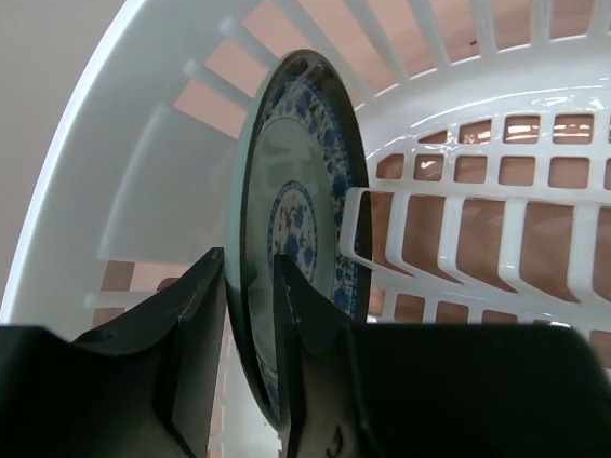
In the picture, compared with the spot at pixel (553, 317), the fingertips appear higher.
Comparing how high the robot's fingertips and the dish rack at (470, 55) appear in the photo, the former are lower.
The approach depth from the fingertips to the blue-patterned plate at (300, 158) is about 5.6 centimeters.
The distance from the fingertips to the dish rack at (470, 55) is 15.5 centimeters.
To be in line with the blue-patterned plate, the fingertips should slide 2.1 centimeters to the right.
